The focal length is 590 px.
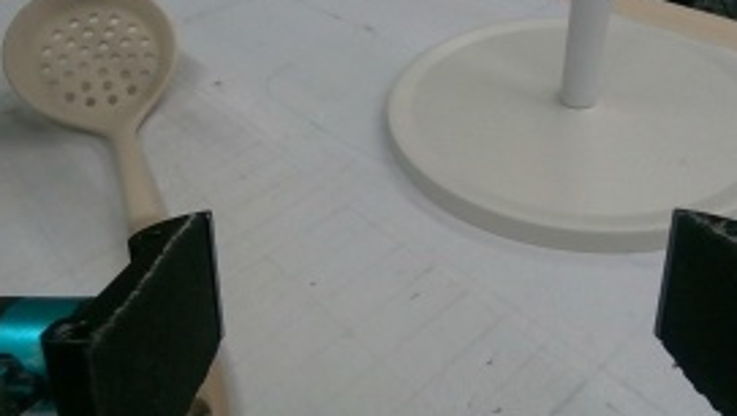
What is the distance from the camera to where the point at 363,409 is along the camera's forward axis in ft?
0.685

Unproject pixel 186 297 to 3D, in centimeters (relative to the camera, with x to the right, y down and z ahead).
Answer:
(-2.8, 1.4, 9.0)

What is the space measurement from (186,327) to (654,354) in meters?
0.185

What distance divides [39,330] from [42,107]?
334 mm

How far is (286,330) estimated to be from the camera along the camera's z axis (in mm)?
238

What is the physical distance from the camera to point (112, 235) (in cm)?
29.0

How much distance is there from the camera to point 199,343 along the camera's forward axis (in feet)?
0.309

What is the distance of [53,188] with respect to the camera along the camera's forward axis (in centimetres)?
32.4

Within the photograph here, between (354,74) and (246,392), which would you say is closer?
(246,392)

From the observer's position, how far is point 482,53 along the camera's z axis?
37.1 centimetres

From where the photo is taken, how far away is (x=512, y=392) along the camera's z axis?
208 mm

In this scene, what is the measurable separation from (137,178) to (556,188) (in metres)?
0.213

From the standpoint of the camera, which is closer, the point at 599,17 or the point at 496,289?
the point at 496,289

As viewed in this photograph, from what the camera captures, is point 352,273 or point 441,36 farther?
point 441,36

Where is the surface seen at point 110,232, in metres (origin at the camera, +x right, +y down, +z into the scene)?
(-0.127, 0.012, 0.293)

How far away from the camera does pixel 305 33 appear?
0.438 meters

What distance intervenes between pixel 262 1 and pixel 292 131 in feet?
0.651

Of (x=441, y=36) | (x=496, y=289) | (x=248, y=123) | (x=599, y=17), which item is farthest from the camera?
(x=441, y=36)

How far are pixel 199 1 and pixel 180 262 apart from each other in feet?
1.523

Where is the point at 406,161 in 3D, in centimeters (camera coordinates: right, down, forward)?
(1.9, -2.3, 29.9)

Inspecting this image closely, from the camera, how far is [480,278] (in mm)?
249

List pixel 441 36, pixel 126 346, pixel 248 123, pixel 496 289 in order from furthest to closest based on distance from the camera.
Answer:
1. pixel 441 36
2. pixel 248 123
3. pixel 496 289
4. pixel 126 346
